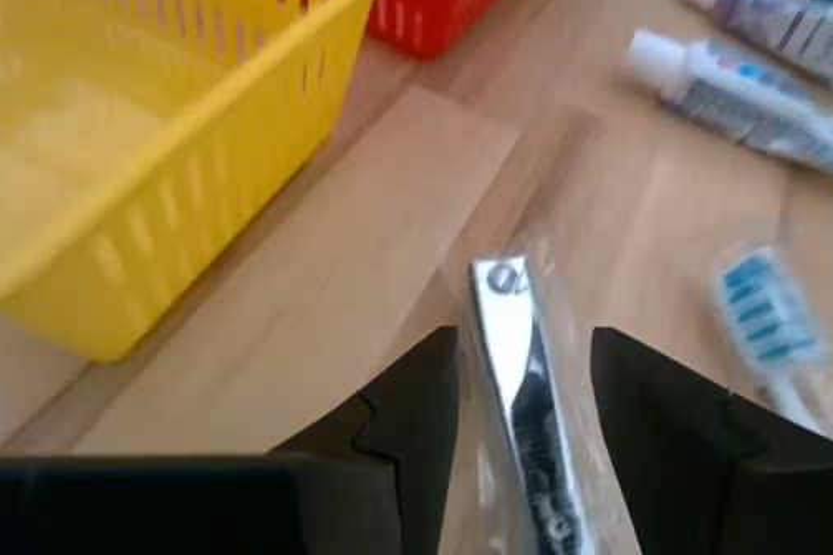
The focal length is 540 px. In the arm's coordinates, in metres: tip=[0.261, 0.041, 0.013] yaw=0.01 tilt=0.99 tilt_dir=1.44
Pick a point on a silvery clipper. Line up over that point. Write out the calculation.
Silvery clipper: at (527, 431)
Where the gripper would land: (508, 389)
Gap right in the picture ≈ 0.005 m
Gap up in the picture ≈ -0.008 m
Picture right, in the arm's axes = (cos(yaw), sin(yaw)) = (cos(0.01), sin(0.01)) = (1.000, 0.010)
Picture up, in the arm's axes = (-sin(yaw), cos(yaw)) = (-0.010, 1.000)
Move = gap right × picture right + gap up × picture up = 0.005 × (1.000, 0.010) + (-0.008) × (-0.010, 1.000) = (0.005, -0.008) m
New position = tip + move = (0.261, 0.041) + (0.005, -0.008) = (0.266, 0.033) m
Length of the move = √(0.005² + (-0.008)²) = 0.009 m
Lined up already (within 0.02 m)? 0.009 < 0.02, so yes
